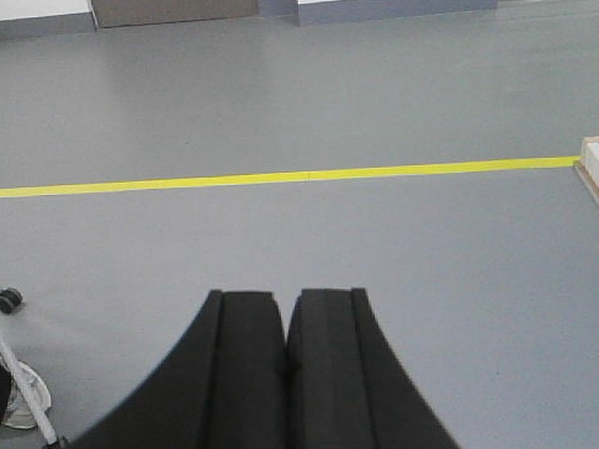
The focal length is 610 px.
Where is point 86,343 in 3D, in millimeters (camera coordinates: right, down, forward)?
(-475, 264, 1387)

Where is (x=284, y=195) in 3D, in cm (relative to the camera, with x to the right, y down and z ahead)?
(-4.5, -8.5, 178.0)

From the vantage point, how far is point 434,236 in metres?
1.553

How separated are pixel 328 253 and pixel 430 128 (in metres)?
0.703

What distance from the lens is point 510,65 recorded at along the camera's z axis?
91.87 inches

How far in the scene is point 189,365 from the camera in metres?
0.105

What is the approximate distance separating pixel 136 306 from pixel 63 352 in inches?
7.25

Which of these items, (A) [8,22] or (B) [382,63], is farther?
(A) [8,22]

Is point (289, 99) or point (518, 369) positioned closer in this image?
point (518, 369)

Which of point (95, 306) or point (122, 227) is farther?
point (122, 227)

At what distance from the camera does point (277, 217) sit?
1.695 m

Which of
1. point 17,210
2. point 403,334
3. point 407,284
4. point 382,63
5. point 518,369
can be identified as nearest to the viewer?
point 518,369

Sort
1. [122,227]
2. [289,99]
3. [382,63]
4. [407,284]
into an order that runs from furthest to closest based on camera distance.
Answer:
[382,63]
[289,99]
[122,227]
[407,284]

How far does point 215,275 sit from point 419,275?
49.5cm

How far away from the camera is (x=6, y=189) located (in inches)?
78.78

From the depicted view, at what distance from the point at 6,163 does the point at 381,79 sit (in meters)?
1.419

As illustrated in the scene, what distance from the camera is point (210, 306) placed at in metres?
0.139

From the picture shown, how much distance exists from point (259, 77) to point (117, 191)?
2.984 ft

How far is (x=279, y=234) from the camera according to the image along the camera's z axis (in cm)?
163.0

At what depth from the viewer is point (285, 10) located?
3206 millimetres

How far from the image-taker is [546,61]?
233.0cm

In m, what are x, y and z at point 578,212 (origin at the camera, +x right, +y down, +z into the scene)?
(0.703, -0.031, 1.569)

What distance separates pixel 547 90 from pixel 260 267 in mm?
1271
